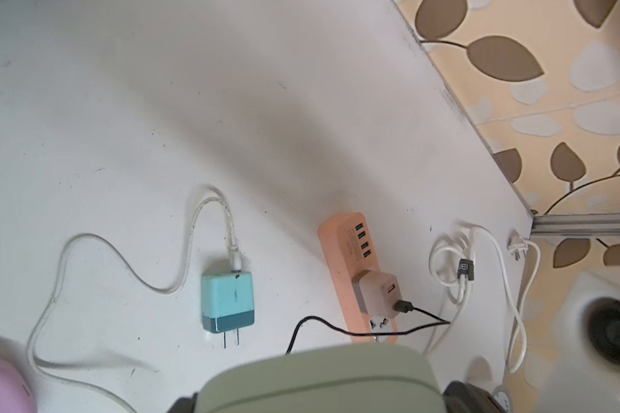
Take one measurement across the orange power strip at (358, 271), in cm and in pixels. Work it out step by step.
Actual size: about 5.5 cm
Edges: (332, 280), (378, 265)
Size in pixels = sqrt((378 - 332)^2 + (280 - 265)^2) = 48 px
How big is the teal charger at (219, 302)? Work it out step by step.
Actual size: about 4.3 cm
Edges: (201, 304), (253, 300)
Size in pixels = sqrt((253 - 201)^2 + (304 - 300)^2) = 52 px
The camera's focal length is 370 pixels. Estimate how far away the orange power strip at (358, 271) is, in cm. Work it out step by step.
Distance = focal length * actual size / size in pixels = 370 * 5.5 / 48 = 42.4 cm
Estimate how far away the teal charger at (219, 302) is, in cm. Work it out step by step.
Distance = focal length * actual size / size in pixels = 370 * 4.3 / 52 = 30.6 cm
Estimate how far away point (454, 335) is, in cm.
57.8
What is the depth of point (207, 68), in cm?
34.1
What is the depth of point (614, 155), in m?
0.619
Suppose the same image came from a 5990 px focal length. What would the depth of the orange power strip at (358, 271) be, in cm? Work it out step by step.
Distance = focal length * actual size / size in pixels = 5990 * 5.5 / 48 = 686.4 cm
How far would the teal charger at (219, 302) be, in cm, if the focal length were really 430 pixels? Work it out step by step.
Distance = focal length * actual size / size in pixels = 430 * 4.3 / 52 = 35.6 cm
